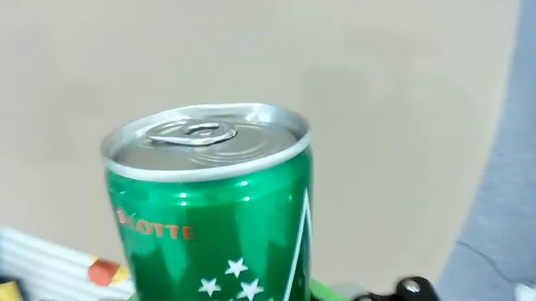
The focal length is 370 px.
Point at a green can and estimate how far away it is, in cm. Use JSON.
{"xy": [210, 180], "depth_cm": 8.0}
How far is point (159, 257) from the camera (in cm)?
8.9
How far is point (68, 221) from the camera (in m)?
0.42
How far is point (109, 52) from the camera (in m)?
0.34
